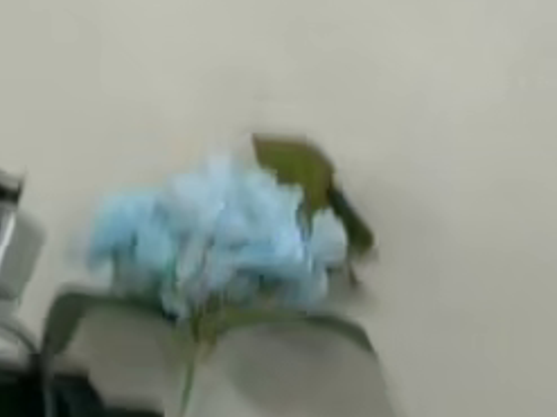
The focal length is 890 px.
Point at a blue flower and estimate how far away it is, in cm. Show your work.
Position in the image: (219, 233)
Opposite edges: (90, 246), (341, 226)
Size in pixels = sqrt((341 - 90)^2 + (246 - 226)^2) = 252 px
Actual size ≈ 14.1 cm
Distance = focal length * actual size / size in pixels = 890 * 14.1 / 252 = 49.8 cm
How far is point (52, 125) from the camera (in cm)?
62.3
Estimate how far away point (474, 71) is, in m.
0.53
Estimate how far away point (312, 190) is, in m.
0.52
